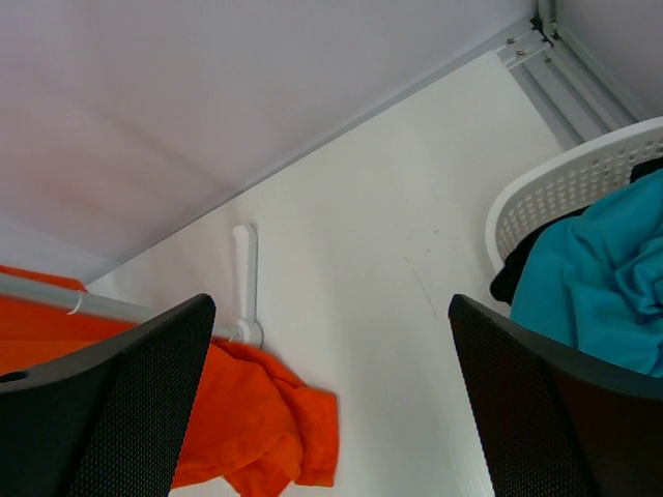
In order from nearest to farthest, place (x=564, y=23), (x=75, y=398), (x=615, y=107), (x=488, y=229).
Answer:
(x=75, y=398) → (x=488, y=229) → (x=615, y=107) → (x=564, y=23)

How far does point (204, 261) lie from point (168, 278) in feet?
0.290

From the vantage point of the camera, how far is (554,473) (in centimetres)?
7.8

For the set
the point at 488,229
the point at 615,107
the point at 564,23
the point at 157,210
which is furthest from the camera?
the point at 157,210

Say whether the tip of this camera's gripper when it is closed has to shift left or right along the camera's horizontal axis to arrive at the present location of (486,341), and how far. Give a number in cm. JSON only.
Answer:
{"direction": "right", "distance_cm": 4.3}

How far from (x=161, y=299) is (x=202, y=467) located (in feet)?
1.195

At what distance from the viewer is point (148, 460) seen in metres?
0.098

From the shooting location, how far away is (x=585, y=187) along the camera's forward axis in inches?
16.57

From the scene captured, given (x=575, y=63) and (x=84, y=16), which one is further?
(x=575, y=63)

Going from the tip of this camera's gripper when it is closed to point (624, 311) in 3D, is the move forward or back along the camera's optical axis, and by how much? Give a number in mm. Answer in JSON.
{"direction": "forward", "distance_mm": 116}

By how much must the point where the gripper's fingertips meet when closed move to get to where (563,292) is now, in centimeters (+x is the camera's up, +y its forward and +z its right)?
(-1.2, 13.8, 16.3)

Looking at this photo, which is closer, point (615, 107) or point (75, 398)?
point (75, 398)

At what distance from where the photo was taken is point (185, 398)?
12.2cm

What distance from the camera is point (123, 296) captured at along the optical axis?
30.77 inches

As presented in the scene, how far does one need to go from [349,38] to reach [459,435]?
511 mm

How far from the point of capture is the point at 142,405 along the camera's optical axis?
0.311ft

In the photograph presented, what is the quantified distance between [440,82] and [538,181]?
282 mm

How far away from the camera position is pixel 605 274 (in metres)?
0.282

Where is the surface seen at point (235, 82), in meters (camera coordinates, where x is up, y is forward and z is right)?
(0.235, 0.559, -0.140)

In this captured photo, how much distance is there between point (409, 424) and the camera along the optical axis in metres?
0.453

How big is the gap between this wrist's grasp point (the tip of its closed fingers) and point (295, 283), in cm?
45.3

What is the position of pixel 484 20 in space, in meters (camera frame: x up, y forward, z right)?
(0.331, 0.573, 0.212)

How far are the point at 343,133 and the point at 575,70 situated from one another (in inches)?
13.28

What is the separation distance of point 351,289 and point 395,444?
0.197 m

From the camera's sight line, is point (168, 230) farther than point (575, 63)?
Yes

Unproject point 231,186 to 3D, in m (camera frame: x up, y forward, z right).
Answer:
(0.117, 0.732, -0.189)

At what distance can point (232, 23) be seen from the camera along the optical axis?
1.612ft
